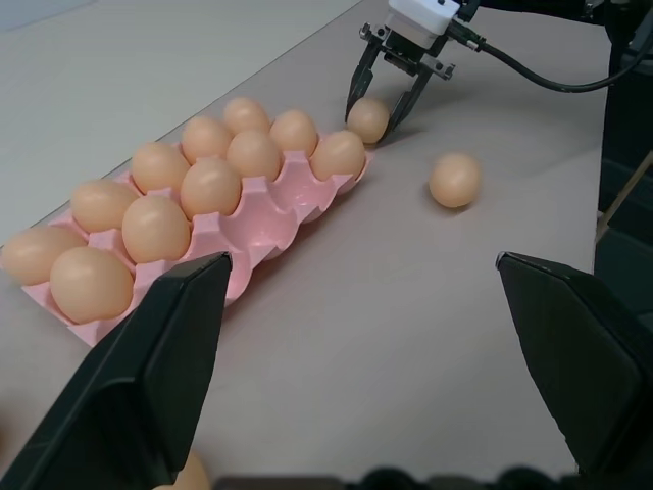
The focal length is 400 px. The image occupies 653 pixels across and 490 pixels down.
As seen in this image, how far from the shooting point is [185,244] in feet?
0.81

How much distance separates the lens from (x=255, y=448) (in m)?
0.19

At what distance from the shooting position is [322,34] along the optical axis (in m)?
0.56

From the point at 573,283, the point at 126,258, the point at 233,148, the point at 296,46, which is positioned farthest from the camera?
the point at 296,46

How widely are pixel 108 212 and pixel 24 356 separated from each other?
9.5 centimetres

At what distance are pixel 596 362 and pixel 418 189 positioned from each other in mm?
264

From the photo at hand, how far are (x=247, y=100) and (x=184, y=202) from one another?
124mm

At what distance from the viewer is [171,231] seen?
242 mm

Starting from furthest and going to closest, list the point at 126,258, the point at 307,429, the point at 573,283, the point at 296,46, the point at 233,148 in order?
1. the point at 296,46
2. the point at 233,148
3. the point at 126,258
4. the point at 307,429
5. the point at 573,283

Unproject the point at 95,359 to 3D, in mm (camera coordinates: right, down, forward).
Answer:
(-36, 18, 62)

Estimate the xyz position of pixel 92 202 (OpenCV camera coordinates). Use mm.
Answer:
(-148, -28, 251)

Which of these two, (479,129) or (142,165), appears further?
(479,129)

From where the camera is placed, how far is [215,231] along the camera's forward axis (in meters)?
0.24

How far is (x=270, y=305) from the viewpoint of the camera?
244mm

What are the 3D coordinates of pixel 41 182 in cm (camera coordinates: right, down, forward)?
(-24.4, -5.5, 33.9)

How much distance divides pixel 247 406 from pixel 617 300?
175 mm

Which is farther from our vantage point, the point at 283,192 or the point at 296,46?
the point at 296,46

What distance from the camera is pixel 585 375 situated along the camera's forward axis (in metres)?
0.07

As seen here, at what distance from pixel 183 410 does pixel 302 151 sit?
242 mm

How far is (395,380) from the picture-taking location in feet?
0.69

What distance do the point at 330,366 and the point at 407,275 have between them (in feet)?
0.27

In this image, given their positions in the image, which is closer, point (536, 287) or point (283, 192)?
point (536, 287)

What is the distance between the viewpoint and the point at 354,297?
24.7 centimetres
